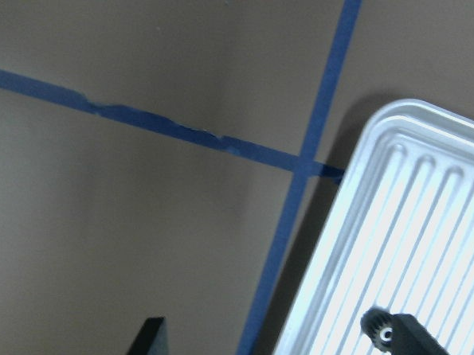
Is the target, the small black toothed bearing gear located at (376, 321), left or right of where the fingers are? Answer: right
Does the direction the gripper faces take it within 4.6 cm of the ribbed silver tray located at (409, 243)? Answer: no
How far forward, along the gripper's axis, is the small black toothed bearing gear located at (376, 321) from the tips of the jaws? (in centimetres) Leave out the unit. Answer: 7.0
